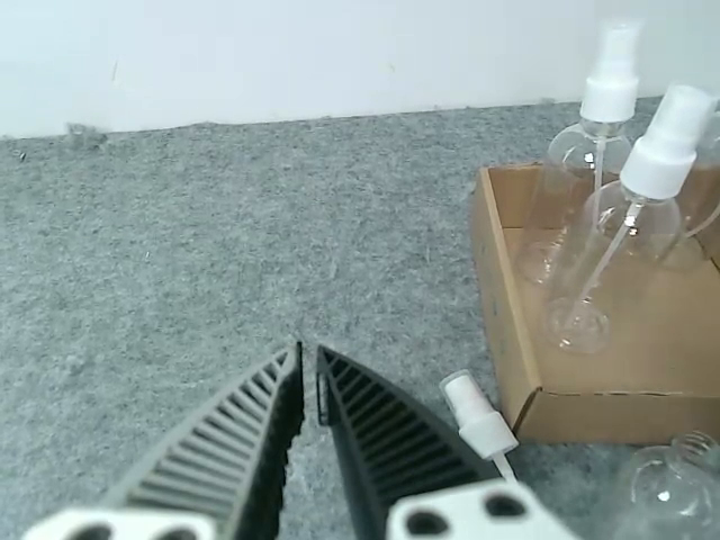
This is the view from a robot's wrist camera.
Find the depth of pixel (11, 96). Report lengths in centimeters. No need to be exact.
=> 55 centimeters
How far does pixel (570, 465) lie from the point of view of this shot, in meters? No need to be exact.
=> 0.29 meters
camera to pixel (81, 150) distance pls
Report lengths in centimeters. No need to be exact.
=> 54 centimeters
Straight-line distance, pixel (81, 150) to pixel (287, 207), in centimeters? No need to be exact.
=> 24 centimeters
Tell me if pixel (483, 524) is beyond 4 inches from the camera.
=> no
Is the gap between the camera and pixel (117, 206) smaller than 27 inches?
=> yes
